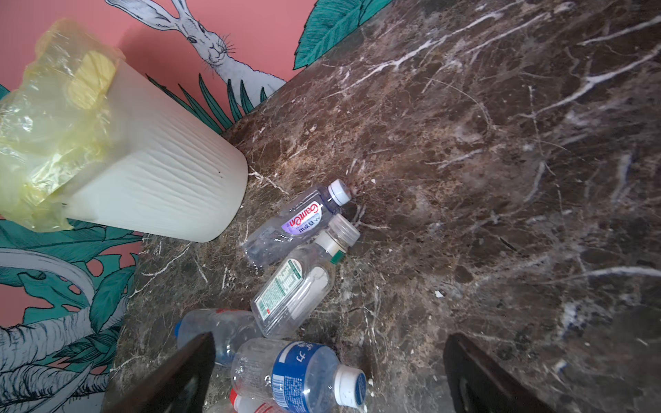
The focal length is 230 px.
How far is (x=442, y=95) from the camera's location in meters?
0.310

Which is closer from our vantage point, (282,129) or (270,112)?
(282,129)

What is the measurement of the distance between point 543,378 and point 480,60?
1.073 ft

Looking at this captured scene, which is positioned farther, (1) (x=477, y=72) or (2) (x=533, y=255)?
(1) (x=477, y=72)

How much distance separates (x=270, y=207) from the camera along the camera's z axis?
17.01 inches

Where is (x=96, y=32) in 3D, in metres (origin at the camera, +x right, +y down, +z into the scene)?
(-0.455, -0.335, 0.456)

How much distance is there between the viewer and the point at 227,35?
484 mm

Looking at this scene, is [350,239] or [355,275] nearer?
[350,239]

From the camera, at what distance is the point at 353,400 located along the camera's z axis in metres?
0.214

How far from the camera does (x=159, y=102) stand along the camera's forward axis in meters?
0.369

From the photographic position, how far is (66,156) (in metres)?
0.268

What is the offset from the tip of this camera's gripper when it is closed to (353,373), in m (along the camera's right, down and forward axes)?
(0.026, 0.095, 0.131)

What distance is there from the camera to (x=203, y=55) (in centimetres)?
51.1

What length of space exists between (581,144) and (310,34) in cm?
49.3

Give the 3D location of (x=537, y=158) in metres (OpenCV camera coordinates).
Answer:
(0.210, -0.052, 0.231)

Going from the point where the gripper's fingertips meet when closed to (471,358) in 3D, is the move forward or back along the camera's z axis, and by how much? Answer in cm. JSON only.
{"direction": "back", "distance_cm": 2.3}

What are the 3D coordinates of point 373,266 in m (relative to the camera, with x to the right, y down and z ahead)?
(0.056, 0.062, 0.290)

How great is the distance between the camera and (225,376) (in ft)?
1.200

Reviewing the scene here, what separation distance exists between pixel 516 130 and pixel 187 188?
0.468 meters

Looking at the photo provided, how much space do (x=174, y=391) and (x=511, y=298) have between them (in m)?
0.256

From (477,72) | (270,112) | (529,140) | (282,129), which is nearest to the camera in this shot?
(529,140)

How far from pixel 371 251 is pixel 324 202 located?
0.084 metres

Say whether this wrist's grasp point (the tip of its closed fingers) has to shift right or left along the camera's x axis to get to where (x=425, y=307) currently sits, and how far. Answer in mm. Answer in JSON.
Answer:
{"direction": "right", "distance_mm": 104}

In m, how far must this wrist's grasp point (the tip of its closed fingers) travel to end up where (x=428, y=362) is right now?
0.189

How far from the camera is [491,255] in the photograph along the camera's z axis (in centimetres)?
22.7

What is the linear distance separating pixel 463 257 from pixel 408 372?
0.123 meters

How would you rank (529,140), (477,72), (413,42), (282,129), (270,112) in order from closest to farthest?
(529,140) → (477,72) → (413,42) → (282,129) → (270,112)
